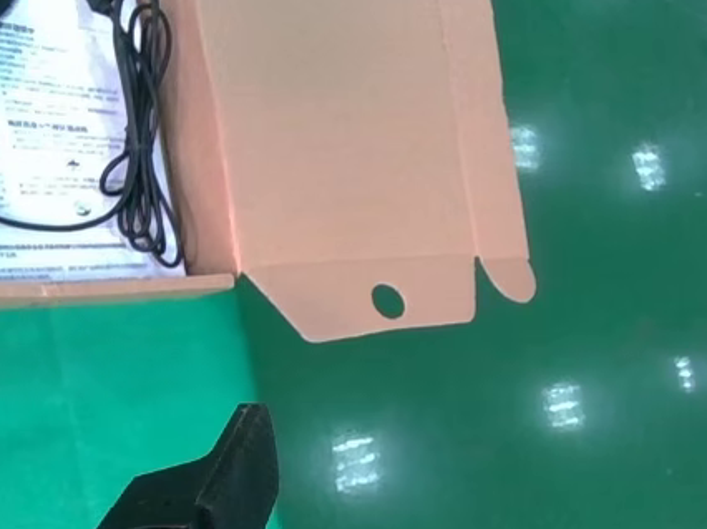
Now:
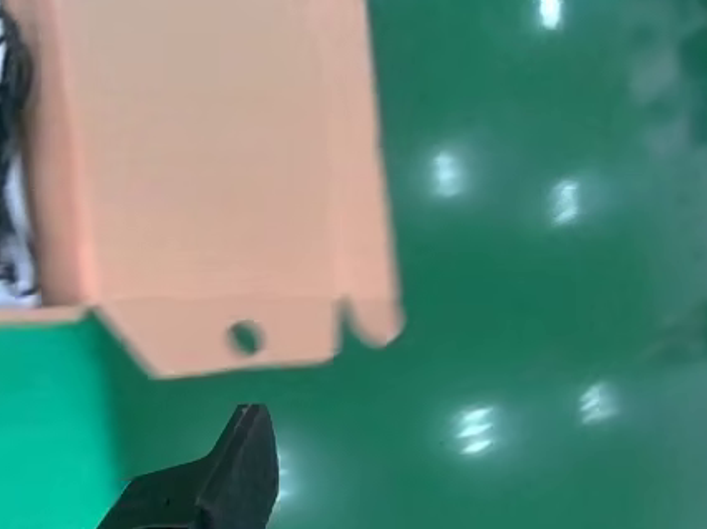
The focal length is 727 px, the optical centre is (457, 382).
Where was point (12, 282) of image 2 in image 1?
[162, 253]
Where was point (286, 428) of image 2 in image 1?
[416, 397]
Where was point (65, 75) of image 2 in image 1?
[203, 39]
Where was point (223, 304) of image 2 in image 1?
[363, 267]
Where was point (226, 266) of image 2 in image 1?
[362, 228]
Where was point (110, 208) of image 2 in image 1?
[252, 172]
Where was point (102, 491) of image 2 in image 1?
hidden
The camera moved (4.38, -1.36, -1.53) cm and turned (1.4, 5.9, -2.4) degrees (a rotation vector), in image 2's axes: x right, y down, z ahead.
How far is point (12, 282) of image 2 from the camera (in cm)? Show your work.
Same point in image 1: (162, 253)
Lens distortion: small
Corrected for the turn = (162, 253) rotated by (-1.4, -5.9, 2.4) degrees = (78, 251)
Parallax in x = 78 - 12 = 66 px
Pixels from centre = 78 - 457 = -379 px
Depth = (focal length × move right - pixels from centre × move ahead) / parallax = (727 × 4.38 - (-379) × (-1.53)) / 66 = (3184.26 - 579.87) / 66 = 2604.39 / 66 = 39.5 cm
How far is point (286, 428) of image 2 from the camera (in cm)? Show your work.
Same point in image 1: (416, 397)
Lens distortion: small
Corrected for the turn = (416, 397) rotated by (-1.4, -5.9, 2.4) degrees = (339, 412)
Parallax in x = 339 - 286 = 53 px
Pixels from centre = 339 - 457 = -118 px
Depth = (focal length × move right - pixels from centre × move ahead) / parallax = (727 × 4.38 - (-118) × (-1.53)) / 53 = (3184.26 - 180.54) / 53 = 3003.72 / 53 = 56.7 cm
